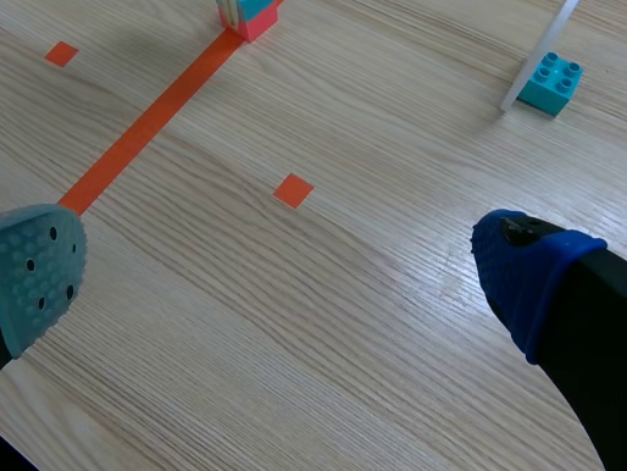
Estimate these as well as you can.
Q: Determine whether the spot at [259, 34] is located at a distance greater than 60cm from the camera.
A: no
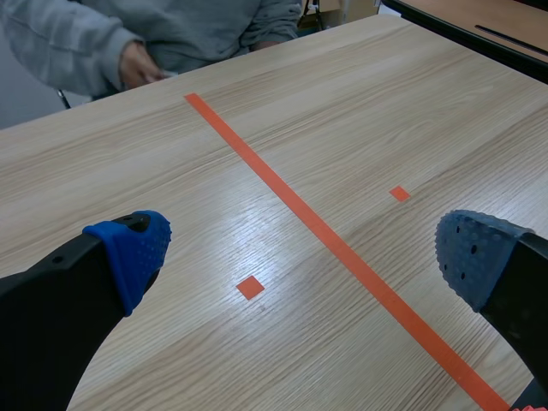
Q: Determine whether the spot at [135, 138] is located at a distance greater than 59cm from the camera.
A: no
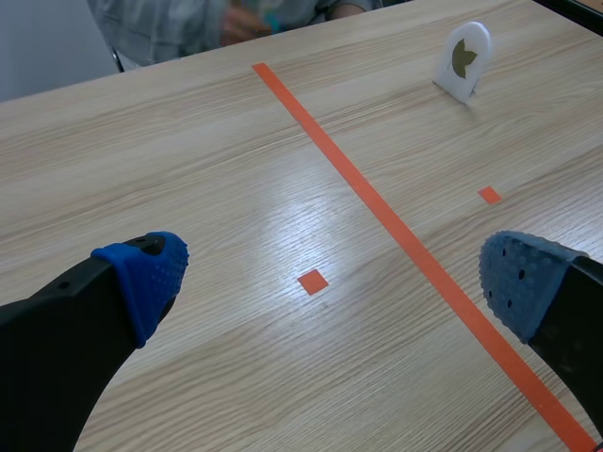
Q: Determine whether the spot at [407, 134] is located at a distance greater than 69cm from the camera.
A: no
